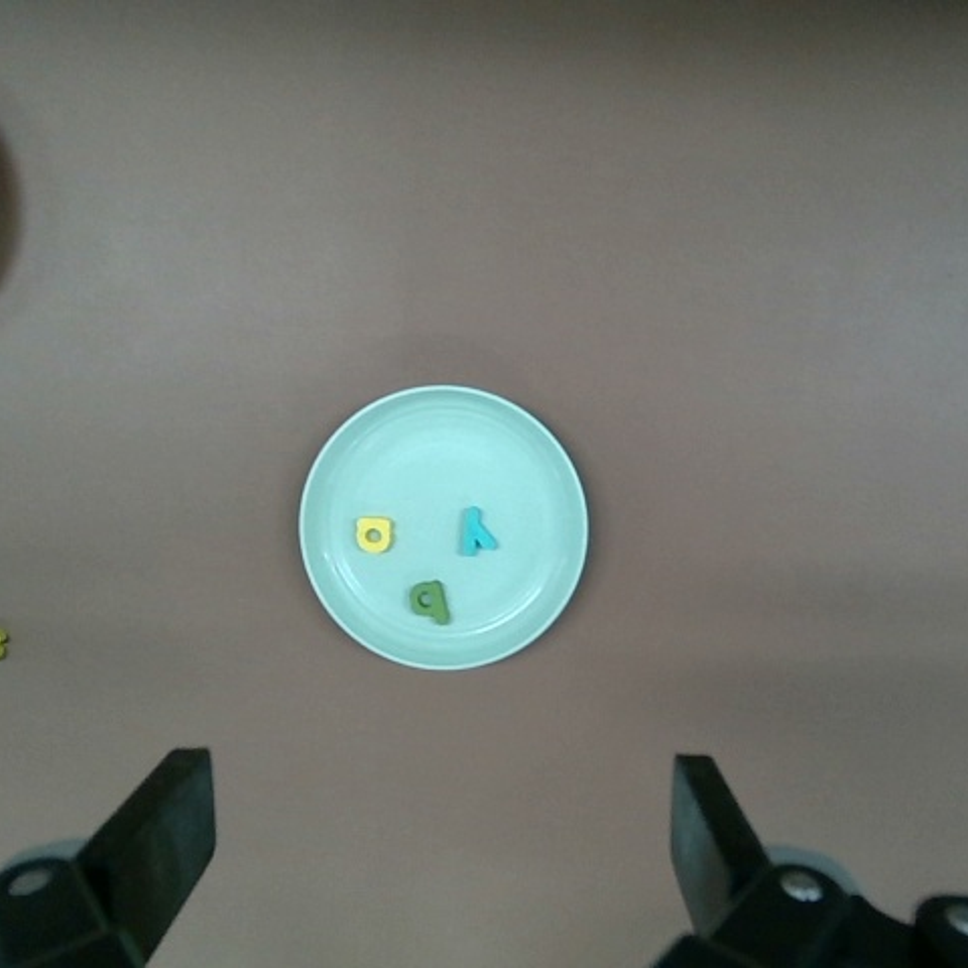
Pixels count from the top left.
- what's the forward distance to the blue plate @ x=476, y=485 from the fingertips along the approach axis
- Around 39.3 cm
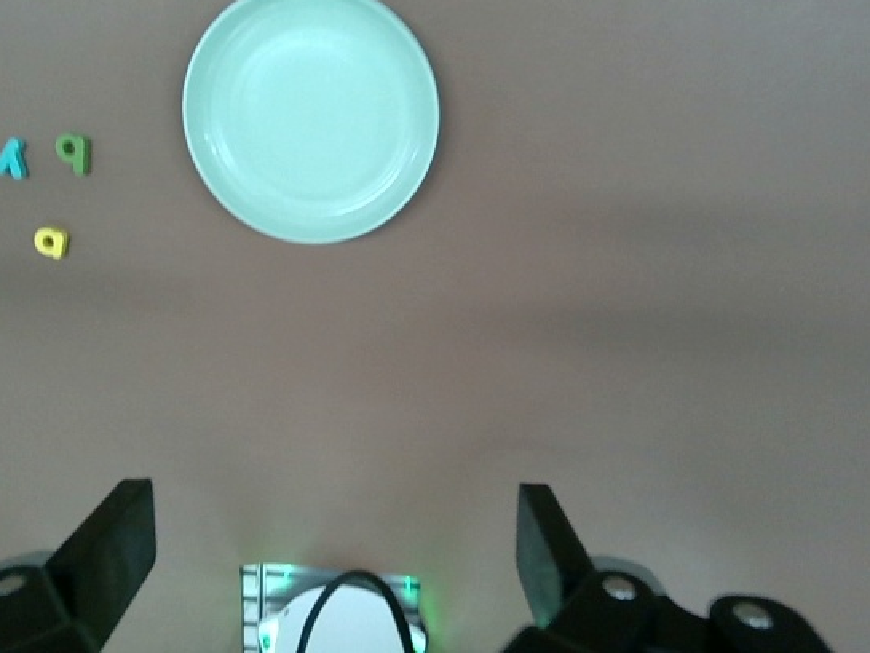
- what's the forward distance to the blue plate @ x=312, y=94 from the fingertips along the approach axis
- Around 34.7 cm
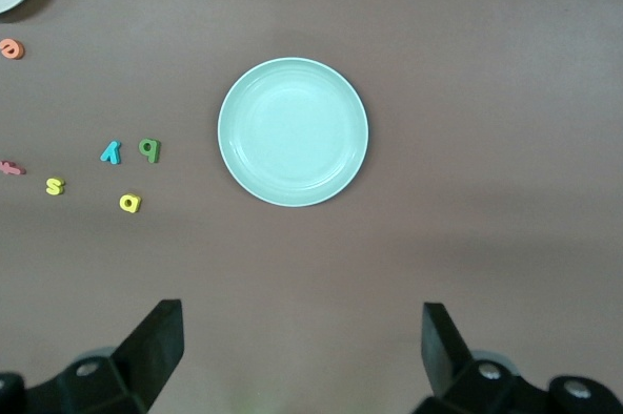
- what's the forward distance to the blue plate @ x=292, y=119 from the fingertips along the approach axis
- Around 40.1 cm
